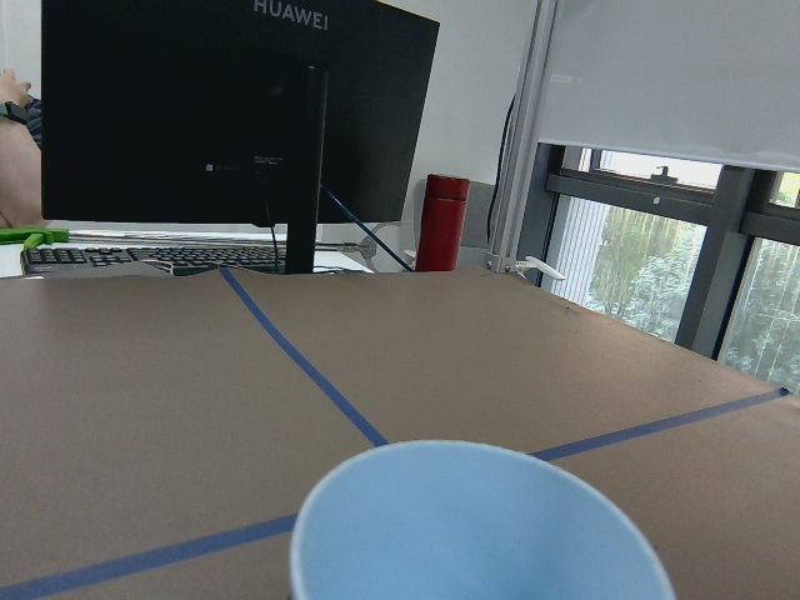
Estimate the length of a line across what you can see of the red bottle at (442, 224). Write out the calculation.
True size ≈ 6.0 cm
Edge pixels: (422, 221), (463, 227)
Apparent size = √((463 - 422)² + (227 - 221)²) = 41 px
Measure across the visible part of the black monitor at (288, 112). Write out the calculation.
True size ≈ 51.0 cm
Edge pixels: (45, 112), (421, 112)
Apparent size = 421 - 45 = 376 px
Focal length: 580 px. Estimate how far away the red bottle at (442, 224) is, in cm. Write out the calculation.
Distance from the camera = focal length × true size / apparent size = 580 × 6.0 / 41 = 84.9 cm
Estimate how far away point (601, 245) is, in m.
2.312
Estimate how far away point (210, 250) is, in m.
1.031
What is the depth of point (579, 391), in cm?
45.4
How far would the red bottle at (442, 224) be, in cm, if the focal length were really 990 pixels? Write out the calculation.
Distance from the camera = focal length × true size / apparent size = 990 × 6.0 / 41 = 144.9 cm
